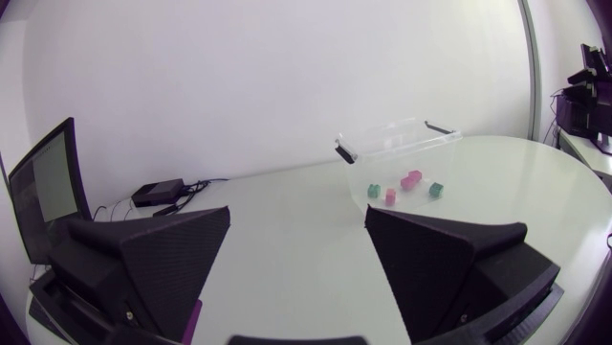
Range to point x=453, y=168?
22.8 inches
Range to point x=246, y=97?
29.6 inches
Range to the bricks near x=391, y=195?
17.4 inches
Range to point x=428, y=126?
20.4 inches
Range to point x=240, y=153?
32.6 inches
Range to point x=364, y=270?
13.4 inches
